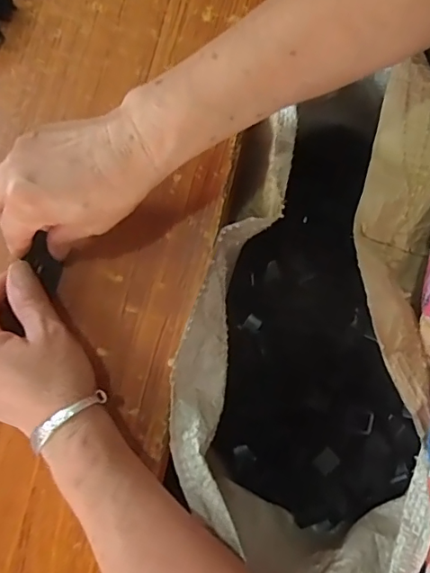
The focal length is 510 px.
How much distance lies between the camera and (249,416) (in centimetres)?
49.3

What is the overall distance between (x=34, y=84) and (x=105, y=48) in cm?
6.7

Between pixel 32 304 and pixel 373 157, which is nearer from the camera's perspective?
pixel 32 304

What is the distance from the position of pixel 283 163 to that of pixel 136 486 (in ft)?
0.79

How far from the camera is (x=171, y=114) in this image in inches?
11.74

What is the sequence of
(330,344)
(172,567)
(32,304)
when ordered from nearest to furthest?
(172,567)
(32,304)
(330,344)

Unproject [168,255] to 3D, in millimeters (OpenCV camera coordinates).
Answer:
(-36, -25, 400)

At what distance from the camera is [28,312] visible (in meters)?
0.36

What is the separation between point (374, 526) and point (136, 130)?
0.34 m

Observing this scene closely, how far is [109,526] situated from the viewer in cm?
30.9

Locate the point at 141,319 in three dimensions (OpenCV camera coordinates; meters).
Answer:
(-0.055, 0.025, 0.398)

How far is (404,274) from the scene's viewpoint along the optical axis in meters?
0.42

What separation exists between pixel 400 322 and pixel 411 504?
12.3 cm

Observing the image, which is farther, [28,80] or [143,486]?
[28,80]

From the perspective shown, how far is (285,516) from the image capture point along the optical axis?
457mm

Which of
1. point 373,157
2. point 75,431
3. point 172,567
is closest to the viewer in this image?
point 172,567

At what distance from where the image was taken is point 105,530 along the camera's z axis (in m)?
0.31

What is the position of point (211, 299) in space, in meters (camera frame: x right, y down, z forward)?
(-0.002, 0.009, 0.379)

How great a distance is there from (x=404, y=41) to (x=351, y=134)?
225 mm

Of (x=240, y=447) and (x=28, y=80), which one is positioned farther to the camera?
(x=240, y=447)

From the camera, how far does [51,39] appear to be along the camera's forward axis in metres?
0.43

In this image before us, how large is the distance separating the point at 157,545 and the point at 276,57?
28.7cm

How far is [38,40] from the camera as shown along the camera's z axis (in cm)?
43.1
